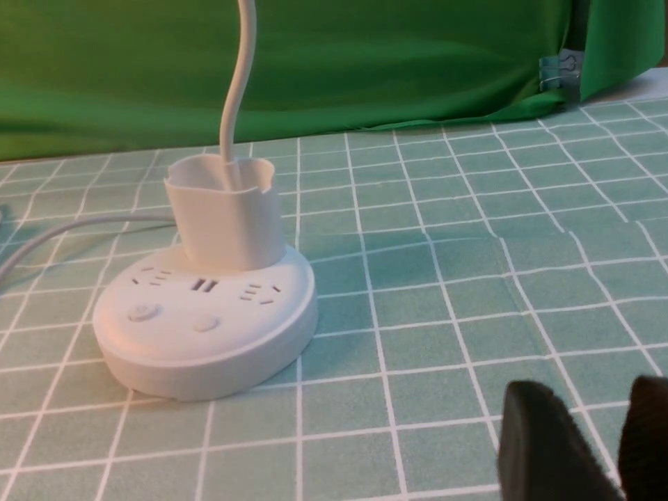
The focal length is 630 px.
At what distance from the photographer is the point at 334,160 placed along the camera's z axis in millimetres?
588

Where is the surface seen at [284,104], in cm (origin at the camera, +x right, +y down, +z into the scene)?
(-4.9, -14.5, 63.5)

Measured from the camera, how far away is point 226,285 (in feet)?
1.256

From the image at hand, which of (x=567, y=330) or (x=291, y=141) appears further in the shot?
(x=291, y=141)

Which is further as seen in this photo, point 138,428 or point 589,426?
point 138,428

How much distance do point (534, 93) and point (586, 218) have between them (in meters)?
0.203

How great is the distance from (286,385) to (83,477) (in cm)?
10.9

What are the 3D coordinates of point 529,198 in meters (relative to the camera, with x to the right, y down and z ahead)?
(0.154, -0.041, 0.495)

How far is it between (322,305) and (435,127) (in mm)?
293

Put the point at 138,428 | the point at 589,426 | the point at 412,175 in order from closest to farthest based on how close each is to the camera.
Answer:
the point at 589,426 < the point at 138,428 < the point at 412,175

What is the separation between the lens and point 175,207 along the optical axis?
0.390 m

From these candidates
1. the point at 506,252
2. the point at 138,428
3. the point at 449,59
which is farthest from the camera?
the point at 449,59

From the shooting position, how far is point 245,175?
395mm

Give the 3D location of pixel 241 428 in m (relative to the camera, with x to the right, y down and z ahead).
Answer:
(-0.047, 0.092, 0.326)

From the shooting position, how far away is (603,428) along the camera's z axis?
0.304 m

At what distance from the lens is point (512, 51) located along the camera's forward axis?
60.2 cm

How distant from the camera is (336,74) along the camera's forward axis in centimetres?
61.8

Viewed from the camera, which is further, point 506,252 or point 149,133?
point 149,133

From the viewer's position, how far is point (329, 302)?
0.409 metres

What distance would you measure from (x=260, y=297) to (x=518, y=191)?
24.8 centimetres

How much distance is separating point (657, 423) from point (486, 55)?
0.562 meters

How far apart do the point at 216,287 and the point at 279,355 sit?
0.062 m

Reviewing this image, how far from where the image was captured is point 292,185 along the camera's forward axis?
55.1 centimetres
